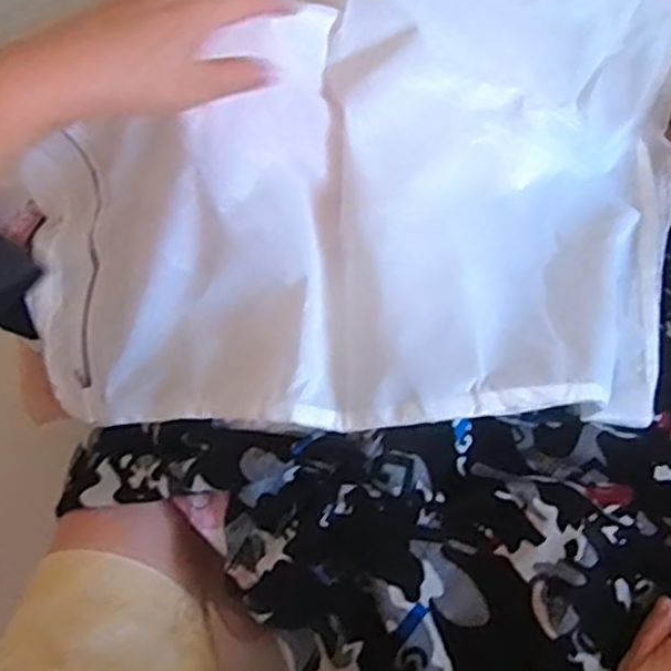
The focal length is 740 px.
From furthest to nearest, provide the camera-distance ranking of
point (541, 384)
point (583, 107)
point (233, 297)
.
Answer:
point (583, 107) > point (233, 297) > point (541, 384)

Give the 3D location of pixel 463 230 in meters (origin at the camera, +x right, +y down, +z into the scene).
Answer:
(0.107, -0.086, 0.591)

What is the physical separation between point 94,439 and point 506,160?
43.2 centimetres

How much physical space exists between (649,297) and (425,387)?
0.259 meters

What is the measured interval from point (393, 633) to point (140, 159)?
0.414 meters

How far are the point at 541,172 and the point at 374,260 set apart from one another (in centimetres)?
20.9

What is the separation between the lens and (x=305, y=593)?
58.6 centimetres

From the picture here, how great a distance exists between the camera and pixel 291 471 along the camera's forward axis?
1.947 ft

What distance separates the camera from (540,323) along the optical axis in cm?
56.2

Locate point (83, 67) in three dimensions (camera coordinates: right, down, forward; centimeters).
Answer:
(-12.4, -13.6, 38.5)

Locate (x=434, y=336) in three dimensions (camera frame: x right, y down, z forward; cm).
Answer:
(7.5, 0.0, 53.5)

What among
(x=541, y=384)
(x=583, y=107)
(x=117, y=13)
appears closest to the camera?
(x=117, y=13)

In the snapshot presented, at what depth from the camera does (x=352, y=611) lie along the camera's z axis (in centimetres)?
57.8

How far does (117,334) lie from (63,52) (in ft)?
0.967

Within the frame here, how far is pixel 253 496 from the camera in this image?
58.5cm

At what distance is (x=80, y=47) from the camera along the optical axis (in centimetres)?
38.3

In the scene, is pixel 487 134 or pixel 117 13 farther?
pixel 487 134

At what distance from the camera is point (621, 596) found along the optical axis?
53.8cm

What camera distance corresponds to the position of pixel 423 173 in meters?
0.591

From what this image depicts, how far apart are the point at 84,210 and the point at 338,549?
362mm

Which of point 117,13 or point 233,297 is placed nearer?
point 117,13

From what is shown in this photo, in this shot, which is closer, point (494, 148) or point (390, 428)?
point (390, 428)

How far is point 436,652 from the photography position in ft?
1.765
